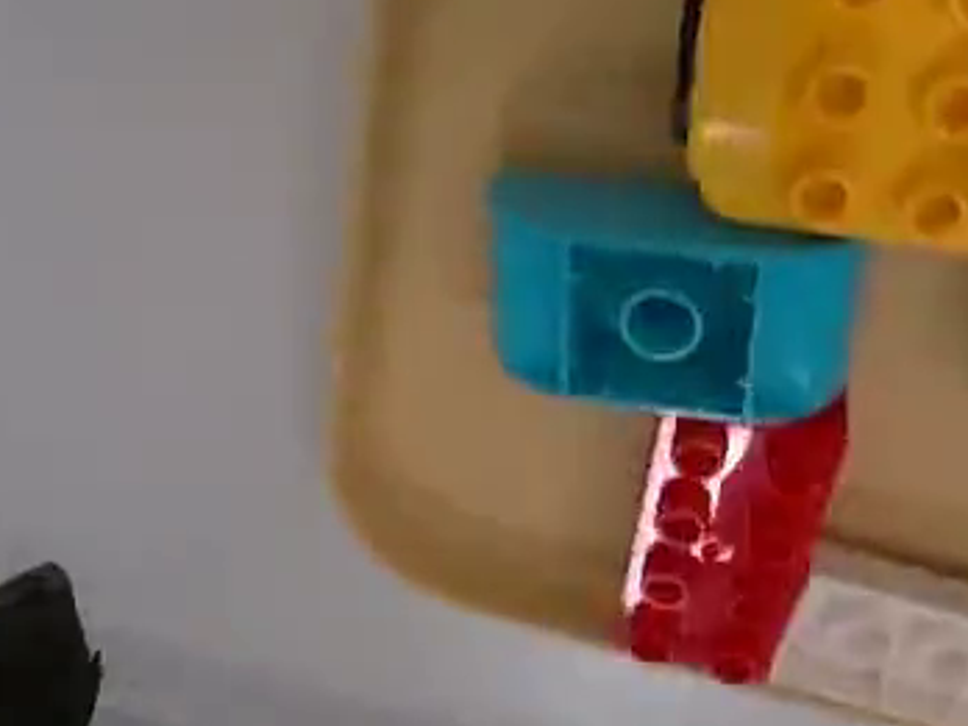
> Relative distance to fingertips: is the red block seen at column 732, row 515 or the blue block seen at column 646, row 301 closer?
blue block
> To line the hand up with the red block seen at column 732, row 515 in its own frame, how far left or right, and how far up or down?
0.9 inches to the right, 2.4 inches down
